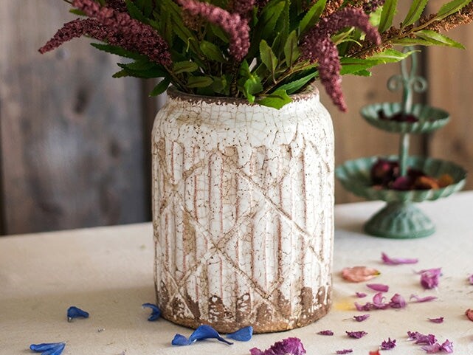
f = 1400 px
The camera's distance to the vase rim at [235, 101] comes out to 116.9 cm.
The camera's distance to the green tiered stand comes out to 143.2 cm.
The camera's distance to the spot at [385, 262] comes out to 137.3 cm.
